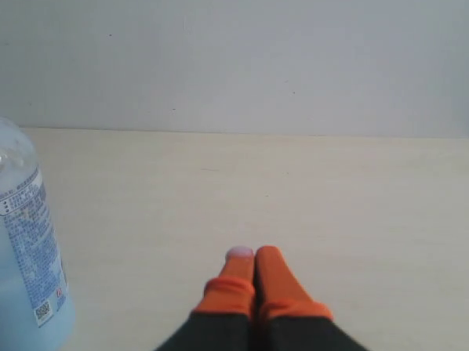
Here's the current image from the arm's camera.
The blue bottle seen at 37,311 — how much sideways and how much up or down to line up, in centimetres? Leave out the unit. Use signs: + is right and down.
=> [-15.6, 12.4]
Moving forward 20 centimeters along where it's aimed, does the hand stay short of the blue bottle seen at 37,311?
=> No
